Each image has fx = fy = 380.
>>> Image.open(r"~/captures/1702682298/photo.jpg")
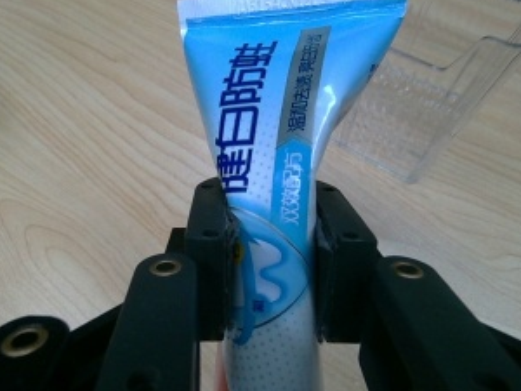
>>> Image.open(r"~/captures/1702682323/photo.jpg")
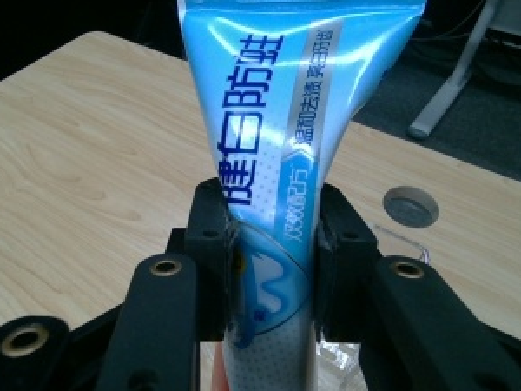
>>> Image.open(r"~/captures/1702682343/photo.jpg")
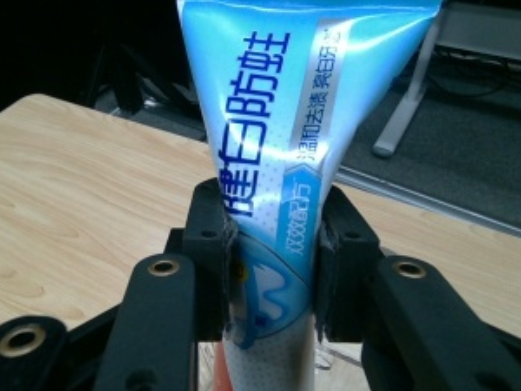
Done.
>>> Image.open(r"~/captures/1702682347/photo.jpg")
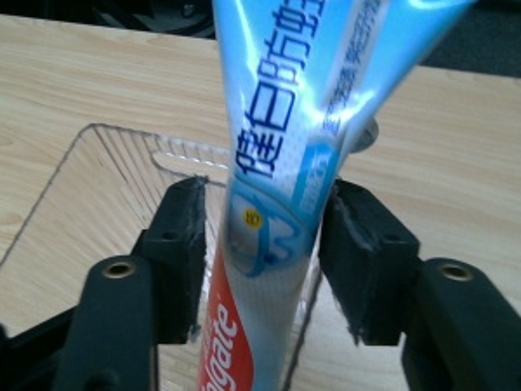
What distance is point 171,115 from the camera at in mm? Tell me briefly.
Along the camera's viewing axis, point 171,115 is 322 mm out.

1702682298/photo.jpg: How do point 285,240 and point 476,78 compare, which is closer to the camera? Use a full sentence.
Between point 285,240 and point 476,78, the one that comes first in depth is point 285,240.

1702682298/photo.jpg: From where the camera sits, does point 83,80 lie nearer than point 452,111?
No

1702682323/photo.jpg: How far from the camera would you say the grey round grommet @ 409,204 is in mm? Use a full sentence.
The camera is separated from the grey round grommet @ 409,204 by 364 mm.

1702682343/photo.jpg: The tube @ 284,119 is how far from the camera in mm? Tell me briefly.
The scene depth at the tube @ 284,119 is 84 mm.

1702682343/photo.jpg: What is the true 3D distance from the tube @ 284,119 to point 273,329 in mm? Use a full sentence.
Point 273,329 lies at a distance from the tube @ 284,119 of about 49 mm.

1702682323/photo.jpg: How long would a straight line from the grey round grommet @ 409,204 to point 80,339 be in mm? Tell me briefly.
The grey round grommet @ 409,204 and point 80,339 are 346 mm apart.

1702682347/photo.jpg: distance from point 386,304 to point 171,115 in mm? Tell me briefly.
Going straight from point 386,304 to point 171,115 covers 280 mm.

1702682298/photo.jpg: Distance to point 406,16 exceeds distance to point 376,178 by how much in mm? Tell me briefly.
Relative to point 376,178, point 406,16 is further back by 63 mm.

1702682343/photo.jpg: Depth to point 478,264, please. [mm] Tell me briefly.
Measured from the camera, point 478,264 is 334 mm away.

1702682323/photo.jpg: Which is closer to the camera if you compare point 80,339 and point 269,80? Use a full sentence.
Of point 269,80 and point 80,339, the one nearer the lens is point 80,339.

